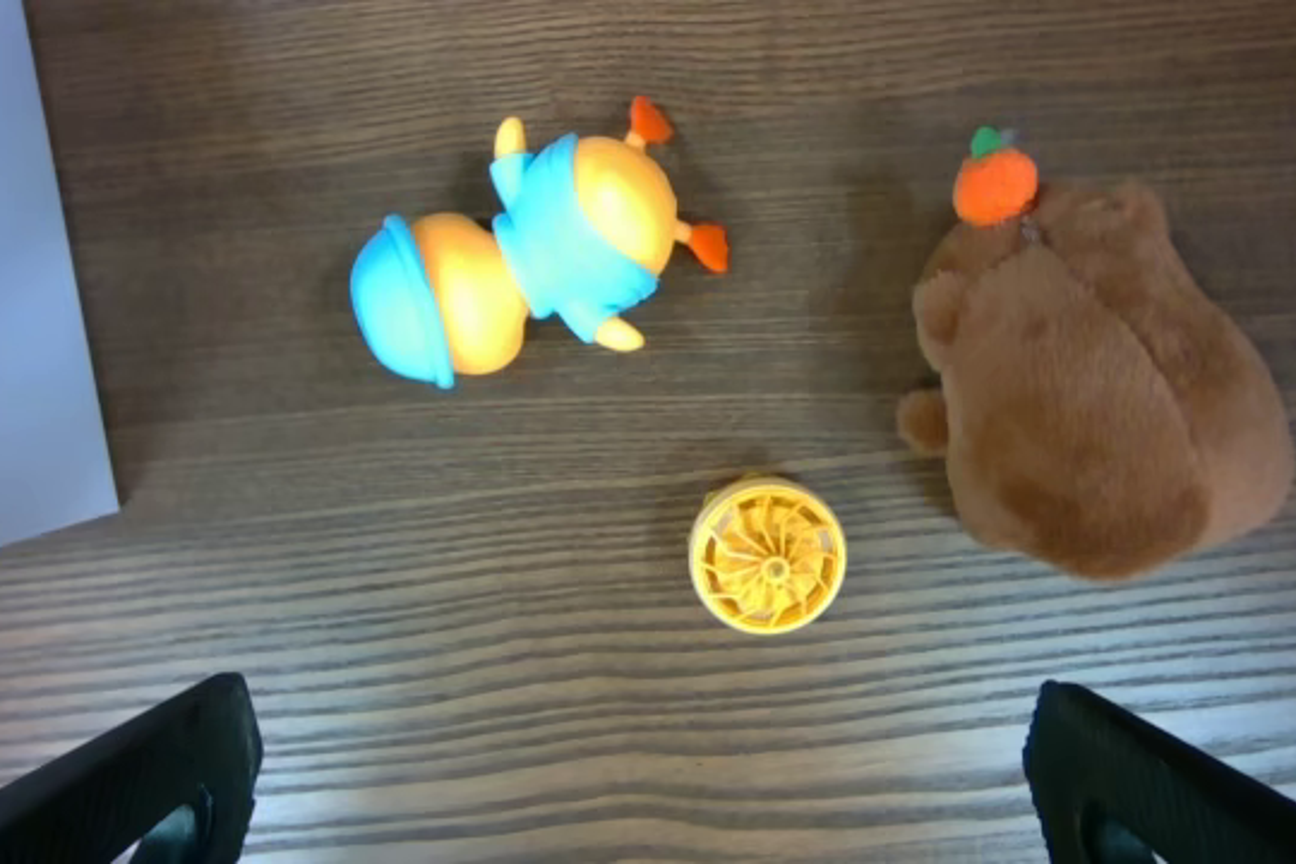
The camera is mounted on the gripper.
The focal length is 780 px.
Ranking the yellow disc and the brown plush by depth, the farther comes out as the yellow disc.
To grasp the yellow disc, the gripper must open about 0.051 m.
Measured point to point, the yellow disc located at (764, 543) and the blue-and-orange duck toy located at (454, 279) are 0.126 m apart.
In reality, the brown plush is 0.082 m wide.
